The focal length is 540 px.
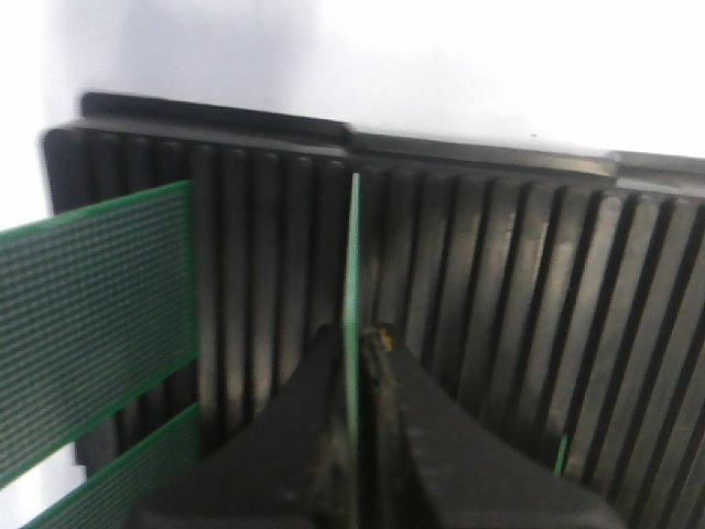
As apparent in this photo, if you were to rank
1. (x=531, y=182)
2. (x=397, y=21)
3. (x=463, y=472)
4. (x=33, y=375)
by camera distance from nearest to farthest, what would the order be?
(x=463, y=472)
(x=33, y=375)
(x=531, y=182)
(x=397, y=21)

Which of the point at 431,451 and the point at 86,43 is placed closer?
the point at 431,451

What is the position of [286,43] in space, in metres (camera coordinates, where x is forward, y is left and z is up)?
(0.178, 0.022, 0.064)

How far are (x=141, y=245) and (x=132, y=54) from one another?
77mm

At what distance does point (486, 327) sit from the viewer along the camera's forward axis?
0.161 meters

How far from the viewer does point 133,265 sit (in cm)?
14.4

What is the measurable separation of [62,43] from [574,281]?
183mm

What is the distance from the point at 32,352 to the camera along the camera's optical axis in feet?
0.403

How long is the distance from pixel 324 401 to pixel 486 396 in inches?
3.89

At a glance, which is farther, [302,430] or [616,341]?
[616,341]

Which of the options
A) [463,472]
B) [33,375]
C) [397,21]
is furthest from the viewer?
[397,21]

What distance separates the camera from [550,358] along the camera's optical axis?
0.533 feet

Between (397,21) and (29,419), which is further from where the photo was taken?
(397,21)

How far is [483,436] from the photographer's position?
0.075m

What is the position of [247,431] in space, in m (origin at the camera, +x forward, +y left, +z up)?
(0.076, 0.015, -0.027)

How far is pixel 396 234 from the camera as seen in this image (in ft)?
0.506

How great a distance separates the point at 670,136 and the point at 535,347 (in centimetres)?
8.0

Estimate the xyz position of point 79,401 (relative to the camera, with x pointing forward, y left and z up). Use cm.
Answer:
(13.7, 6.9, -4.1)

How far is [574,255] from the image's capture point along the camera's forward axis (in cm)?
15.2

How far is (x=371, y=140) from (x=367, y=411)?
99 mm

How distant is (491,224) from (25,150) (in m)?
0.166

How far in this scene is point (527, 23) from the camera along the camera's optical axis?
0.168 metres

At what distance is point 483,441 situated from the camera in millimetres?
73
